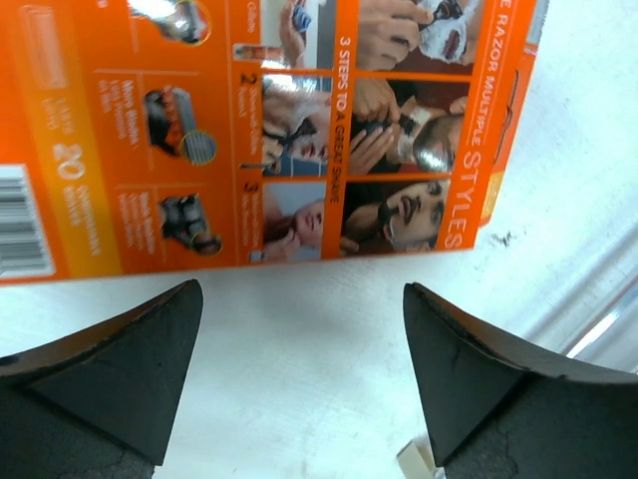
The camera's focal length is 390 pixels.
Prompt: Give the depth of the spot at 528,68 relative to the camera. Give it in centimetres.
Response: about 14 cm

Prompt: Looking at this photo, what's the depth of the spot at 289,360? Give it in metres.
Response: about 0.19 m

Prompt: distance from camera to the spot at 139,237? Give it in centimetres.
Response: about 12 cm

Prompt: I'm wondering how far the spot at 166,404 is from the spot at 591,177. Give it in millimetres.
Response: about 210 mm

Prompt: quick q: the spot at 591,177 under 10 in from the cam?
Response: yep

